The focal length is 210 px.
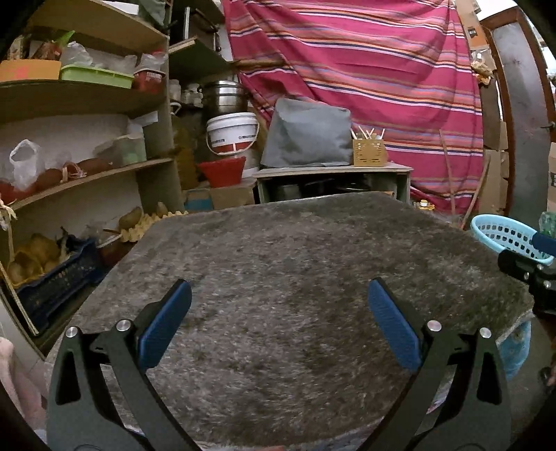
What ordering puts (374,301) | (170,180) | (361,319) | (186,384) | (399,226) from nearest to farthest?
(374,301) → (186,384) → (361,319) → (399,226) → (170,180)

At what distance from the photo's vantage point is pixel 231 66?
3.716 feet

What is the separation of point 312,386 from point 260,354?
0.06 metres

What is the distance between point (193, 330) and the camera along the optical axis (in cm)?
20.8

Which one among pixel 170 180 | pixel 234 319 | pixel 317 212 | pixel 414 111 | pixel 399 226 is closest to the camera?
pixel 234 319

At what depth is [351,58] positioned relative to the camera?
1009mm

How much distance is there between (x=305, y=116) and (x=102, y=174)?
2.995ft

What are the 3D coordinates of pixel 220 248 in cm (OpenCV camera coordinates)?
(-11.2, 5.2, 40.4)

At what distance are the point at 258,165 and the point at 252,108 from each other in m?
0.43

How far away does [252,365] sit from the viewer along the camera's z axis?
163mm

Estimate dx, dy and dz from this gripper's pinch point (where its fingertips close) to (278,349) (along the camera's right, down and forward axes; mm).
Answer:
(0, 87, 48)

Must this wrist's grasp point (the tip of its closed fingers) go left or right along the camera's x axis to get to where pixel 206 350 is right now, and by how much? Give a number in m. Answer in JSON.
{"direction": "left", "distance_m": 0.072}

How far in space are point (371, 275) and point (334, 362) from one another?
0.477ft

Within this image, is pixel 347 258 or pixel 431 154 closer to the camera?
pixel 347 258

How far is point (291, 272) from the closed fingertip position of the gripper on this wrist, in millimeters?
179

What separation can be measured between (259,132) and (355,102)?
0.63 m

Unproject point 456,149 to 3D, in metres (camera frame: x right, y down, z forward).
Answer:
(1.321, -0.532, 1.113)

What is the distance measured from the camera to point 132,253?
40.8cm

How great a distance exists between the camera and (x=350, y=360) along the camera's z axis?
0.498 ft

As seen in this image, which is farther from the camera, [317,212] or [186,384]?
[317,212]

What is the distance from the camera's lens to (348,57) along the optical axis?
1010 mm

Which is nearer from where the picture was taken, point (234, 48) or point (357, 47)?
point (357, 47)

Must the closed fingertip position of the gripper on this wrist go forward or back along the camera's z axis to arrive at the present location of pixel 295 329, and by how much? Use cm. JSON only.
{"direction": "forward", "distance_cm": 7.0}

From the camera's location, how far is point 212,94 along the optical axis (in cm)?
102.4

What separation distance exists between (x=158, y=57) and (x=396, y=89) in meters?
1.37

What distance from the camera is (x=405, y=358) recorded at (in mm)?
58

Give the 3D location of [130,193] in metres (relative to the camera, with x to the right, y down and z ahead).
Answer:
(-0.732, -0.137, 0.874)
